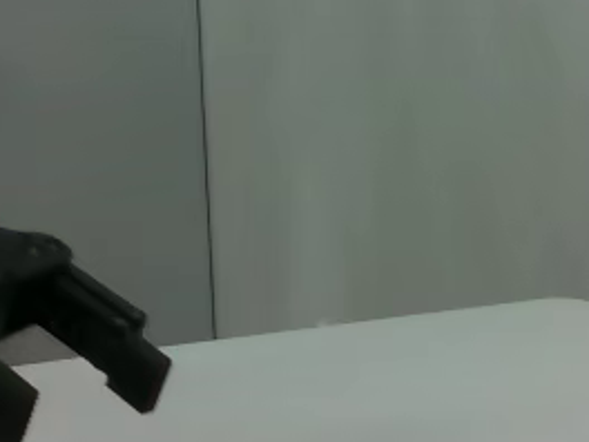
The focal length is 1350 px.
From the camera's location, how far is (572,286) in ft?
3.302

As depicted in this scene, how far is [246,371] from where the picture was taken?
0.777 meters

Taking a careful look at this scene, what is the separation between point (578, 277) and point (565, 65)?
157mm

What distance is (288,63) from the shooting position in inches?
57.45

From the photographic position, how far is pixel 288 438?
693 mm

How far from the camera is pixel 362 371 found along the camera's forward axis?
0.772 meters

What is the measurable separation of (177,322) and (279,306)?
0.695ft

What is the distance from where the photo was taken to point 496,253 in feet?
3.613

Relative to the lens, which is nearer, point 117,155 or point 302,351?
point 302,351

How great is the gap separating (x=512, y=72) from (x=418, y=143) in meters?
0.170

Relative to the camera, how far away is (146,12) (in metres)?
1.596

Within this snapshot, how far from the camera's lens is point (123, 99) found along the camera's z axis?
1.618 metres

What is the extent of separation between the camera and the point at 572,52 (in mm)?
976

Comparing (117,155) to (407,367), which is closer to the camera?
(407,367)

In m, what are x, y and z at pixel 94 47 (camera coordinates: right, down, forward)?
(-0.235, -0.204, 1.594)

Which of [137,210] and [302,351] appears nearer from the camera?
[302,351]

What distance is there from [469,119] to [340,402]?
1.480 ft

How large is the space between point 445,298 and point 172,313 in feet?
1.999

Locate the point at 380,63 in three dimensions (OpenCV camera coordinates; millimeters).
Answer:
(80, -146, 1249)

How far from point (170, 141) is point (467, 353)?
2.966ft

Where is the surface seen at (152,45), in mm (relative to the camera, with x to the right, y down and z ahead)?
(-169, -209, 1609)
